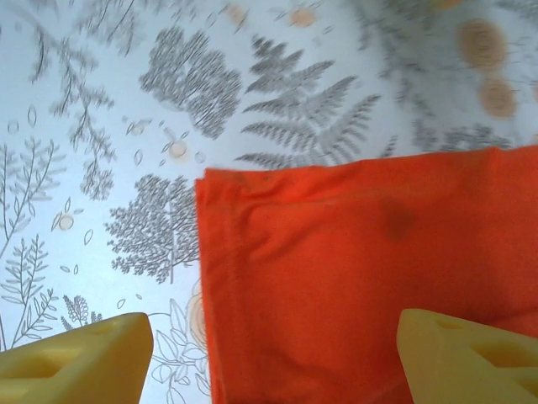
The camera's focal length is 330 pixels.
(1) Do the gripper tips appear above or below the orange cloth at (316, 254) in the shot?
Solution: below
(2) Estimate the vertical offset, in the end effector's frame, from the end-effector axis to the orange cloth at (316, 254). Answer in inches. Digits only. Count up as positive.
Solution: -1.2
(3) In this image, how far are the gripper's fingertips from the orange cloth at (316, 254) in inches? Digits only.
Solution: 3.6
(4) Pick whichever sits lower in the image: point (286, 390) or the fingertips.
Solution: point (286, 390)
